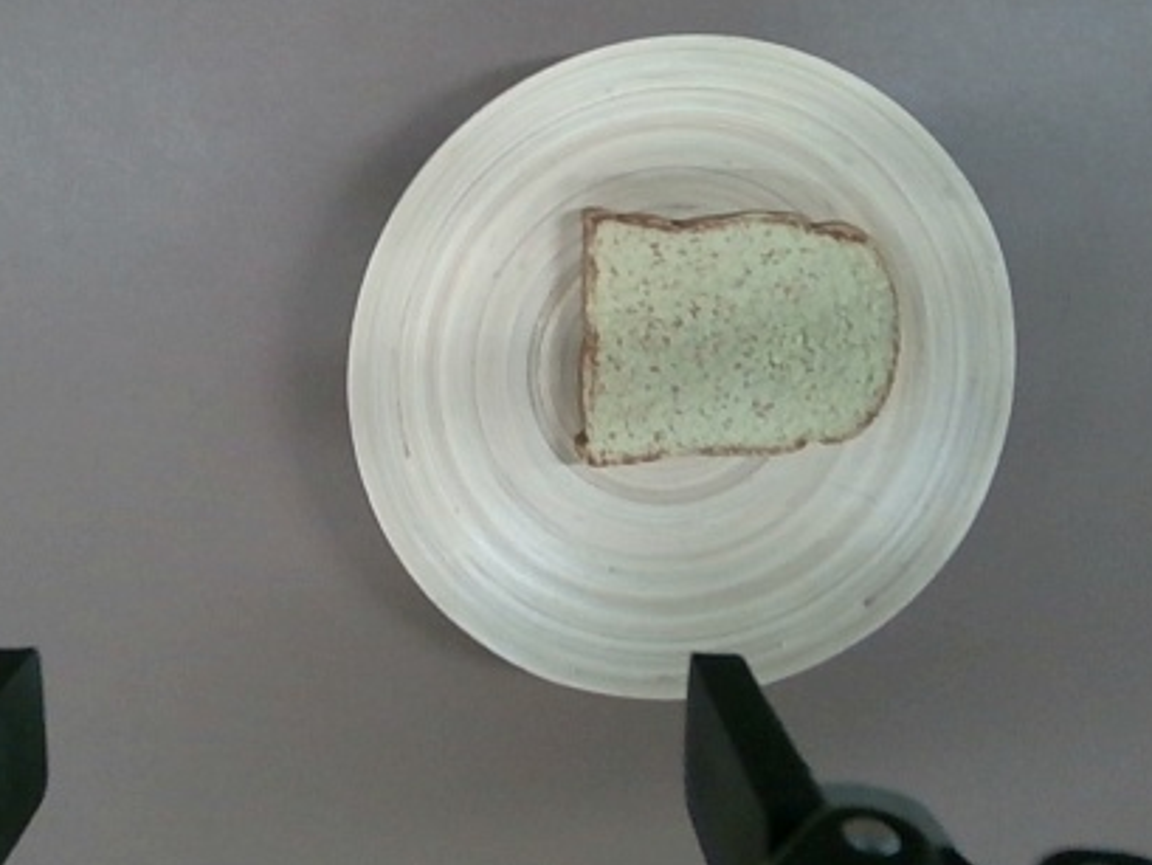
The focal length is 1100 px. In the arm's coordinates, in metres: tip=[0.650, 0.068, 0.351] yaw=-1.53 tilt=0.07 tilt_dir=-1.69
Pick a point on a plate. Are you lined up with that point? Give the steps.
Plate: at (590, 573)
Going straight down, the gripper lands at: (361, 376)
Offset right in the image ≈ 0.106 m
Offset up in the image ≈ -0.102 m
Image right, in the arm's axes = (cos(yaw), sin(yaw)) = (cos(-1.53), sin(-1.53)) = (0.041, -0.999)
Image up, in the arm's axes = (-sin(yaw), cos(yaw)) = (0.999, 0.041)
Move = offset right · image right + offset up · image up = 0.106 · (0.041, -0.999) + (-0.102) · (0.999, 0.041) = (-0.098, -0.110) m
Goal = tip + move = (0.650, 0.068) + (-0.098, -0.110) = (0.552, -0.042) m
Distance to move = √((-0.098)² + (-0.110)²) = 0.147 m
Lined up (within 0.02 m)? 0.147 ≥ 0.02, so no
